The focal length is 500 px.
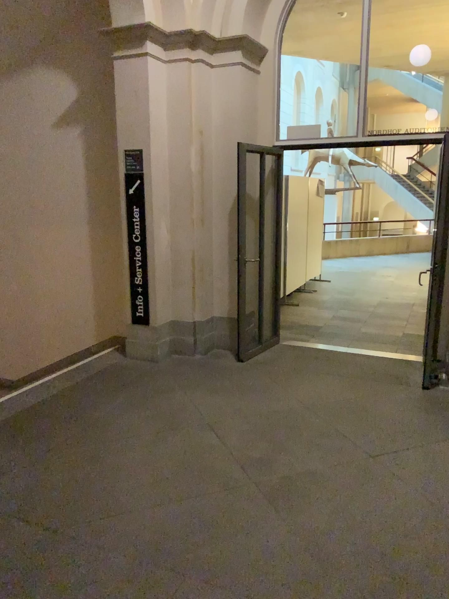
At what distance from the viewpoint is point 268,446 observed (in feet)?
11.0

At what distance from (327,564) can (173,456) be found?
125 cm

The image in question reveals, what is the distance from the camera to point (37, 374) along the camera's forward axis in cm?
468

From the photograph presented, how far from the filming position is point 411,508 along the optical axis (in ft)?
8.84

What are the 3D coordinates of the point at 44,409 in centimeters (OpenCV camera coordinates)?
(-142, 88, 392)

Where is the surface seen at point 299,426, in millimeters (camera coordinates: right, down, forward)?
(540, 936, 3643)

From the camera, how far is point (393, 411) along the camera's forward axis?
12.6 ft

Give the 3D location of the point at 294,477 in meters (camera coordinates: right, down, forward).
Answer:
(0.41, 1.08, 2.99)

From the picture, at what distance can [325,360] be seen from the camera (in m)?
4.98

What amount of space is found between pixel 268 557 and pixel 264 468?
2.55ft

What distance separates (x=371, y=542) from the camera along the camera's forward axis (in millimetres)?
2432

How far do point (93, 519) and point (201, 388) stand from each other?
1.84 metres

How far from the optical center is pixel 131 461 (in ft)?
10.4

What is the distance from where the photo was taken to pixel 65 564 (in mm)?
2297

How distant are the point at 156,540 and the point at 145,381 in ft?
7.07

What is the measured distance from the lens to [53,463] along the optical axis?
10.3ft

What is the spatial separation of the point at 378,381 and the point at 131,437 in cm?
226
